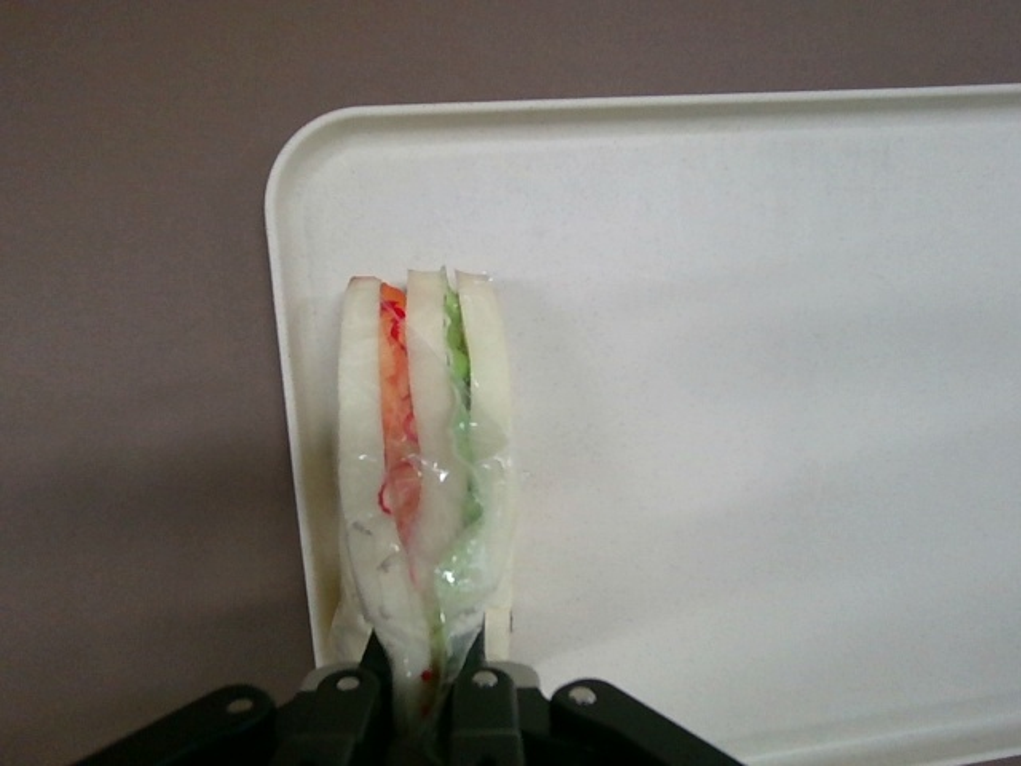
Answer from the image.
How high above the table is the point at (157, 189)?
0.0 inches
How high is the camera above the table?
8.9 inches
